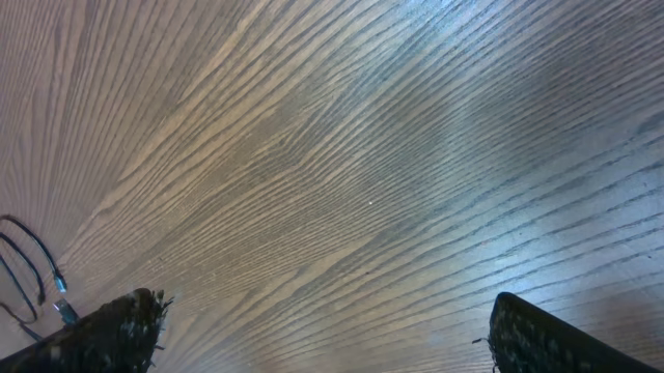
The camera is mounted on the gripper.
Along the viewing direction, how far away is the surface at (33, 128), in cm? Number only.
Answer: 36.4
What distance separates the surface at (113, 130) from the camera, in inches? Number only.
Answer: 12.1
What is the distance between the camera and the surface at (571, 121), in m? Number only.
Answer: 0.160
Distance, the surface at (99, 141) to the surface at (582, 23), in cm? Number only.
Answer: 37.9
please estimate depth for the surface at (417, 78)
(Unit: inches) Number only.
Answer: 7.1
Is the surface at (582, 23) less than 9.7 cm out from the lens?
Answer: no
